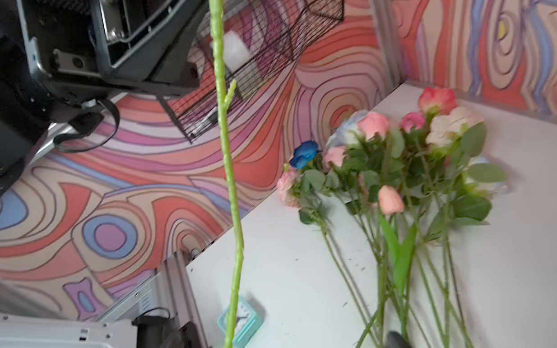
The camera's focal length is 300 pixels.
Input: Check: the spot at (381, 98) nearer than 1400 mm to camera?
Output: yes
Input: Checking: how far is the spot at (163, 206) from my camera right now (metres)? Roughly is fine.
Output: 0.71
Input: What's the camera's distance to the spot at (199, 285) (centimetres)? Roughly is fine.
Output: 65
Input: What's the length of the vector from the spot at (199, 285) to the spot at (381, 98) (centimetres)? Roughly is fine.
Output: 67
